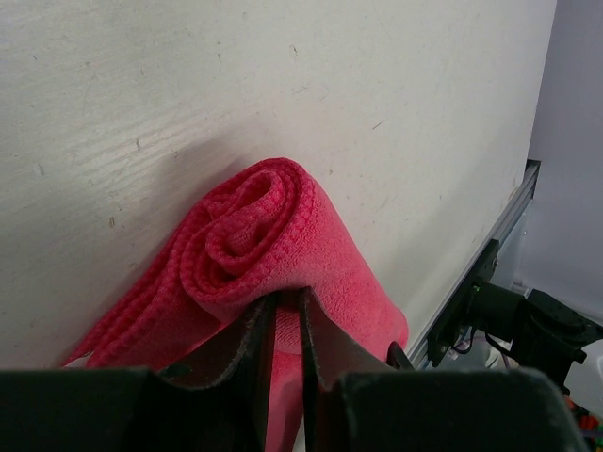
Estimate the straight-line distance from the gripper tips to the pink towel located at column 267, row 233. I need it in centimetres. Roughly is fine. 3 centimetres
